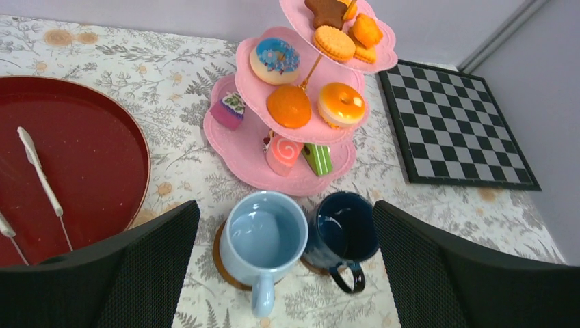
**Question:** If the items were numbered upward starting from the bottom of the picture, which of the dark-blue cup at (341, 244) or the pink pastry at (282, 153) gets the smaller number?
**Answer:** The dark-blue cup

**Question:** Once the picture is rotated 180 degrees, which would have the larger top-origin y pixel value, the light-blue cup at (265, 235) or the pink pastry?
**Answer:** The pink pastry

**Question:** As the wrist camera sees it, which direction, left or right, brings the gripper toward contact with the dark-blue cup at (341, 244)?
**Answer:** Right

